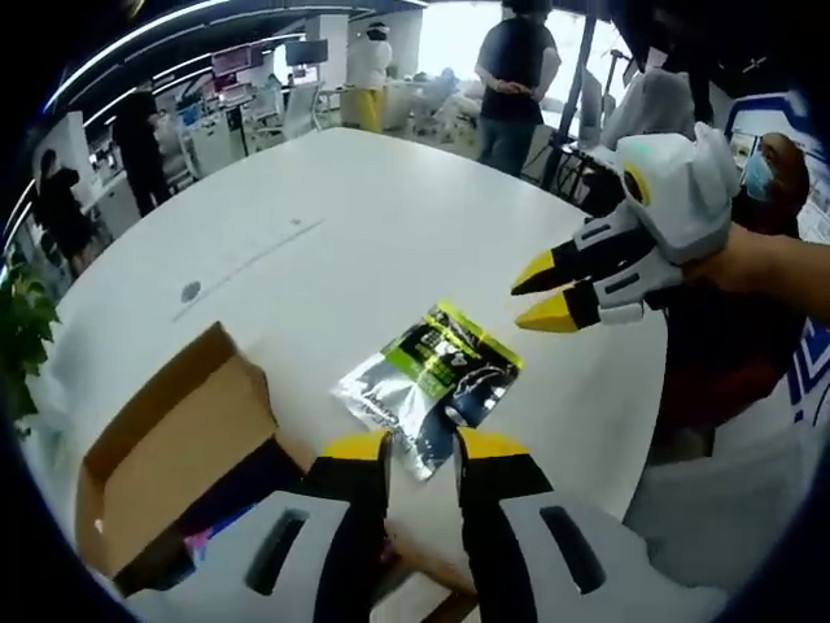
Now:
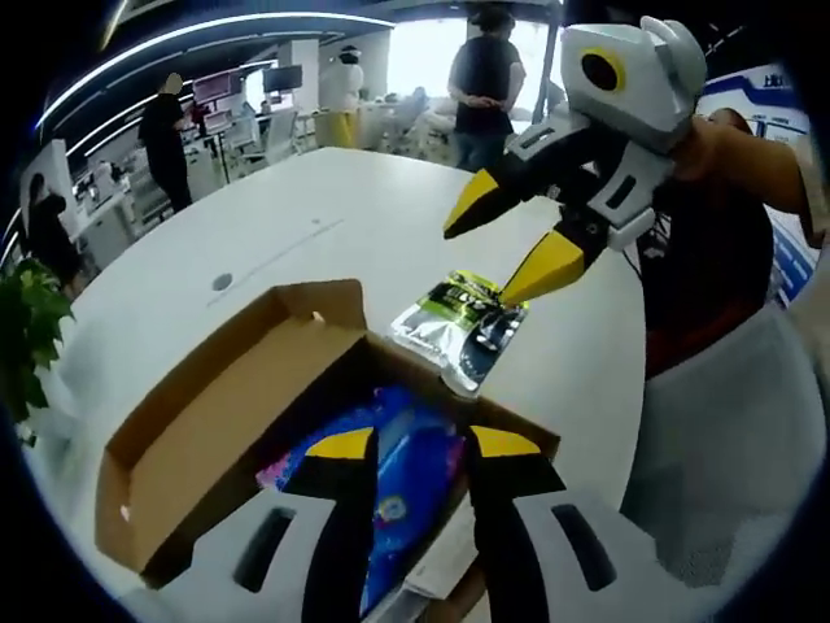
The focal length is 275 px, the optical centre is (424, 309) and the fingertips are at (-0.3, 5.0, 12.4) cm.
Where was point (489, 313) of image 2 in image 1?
[470, 373]
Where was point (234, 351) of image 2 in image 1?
[189, 382]
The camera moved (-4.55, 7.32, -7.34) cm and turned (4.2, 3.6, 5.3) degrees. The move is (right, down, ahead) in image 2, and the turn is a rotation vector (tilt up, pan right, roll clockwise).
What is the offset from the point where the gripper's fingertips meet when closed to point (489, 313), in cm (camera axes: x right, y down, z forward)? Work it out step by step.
Same point in image 1: (470, 373)
Lens distortion: small
Corrected for the turn = (470, 373) rotated by (-4.2, -3.6, -5.3) degrees = (460, 390)
Shift in y = 390 − 313 = 77 px
Pixels from centre = 390 − 309 = 81 px
Depth = (focal length × move down − pixels from centre × move ahead) ÷ shift = (275 × 7.32 − 81 × (-7.34)) ÷ 77 = (2013 − (-594.54)) ÷ 77 = 2607.54 ÷ 77 = 33.9 cm
Right of the camera = (x − centre x) × depth ÷ focal length = (489 − 424) × 33.9 ÷ 275 = 8.0 cm
Down from the camera = (y − centre y) × depth ÷ focal length = (313 − 309) × 33.9 ÷ 275 = 0.5 cm
From the fingertips = (right, down, depth) − fingertips = (8.0, 0.5, 33.9) − (-0.3, 5.0, 12.4) = (8.3, -4.5, 21.5) cm
Between the fingers? no
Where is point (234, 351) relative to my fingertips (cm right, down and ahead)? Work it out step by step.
Same point in image 1: (189, 382)
Lens distortion: too large to triangulate
Depth by eye ≈ 23.6 cm
Right of the camera ≈ -20.1 cm
Down from the camera ≈ 4.4 cm
From the fingertips = (right, down, depth) − fingertips = (-20.1, 4.4, 23.6) − (-0.3, 5.0, 12.4) = (-19.8, -0.6, 11.2) cm
Between the fingers? no
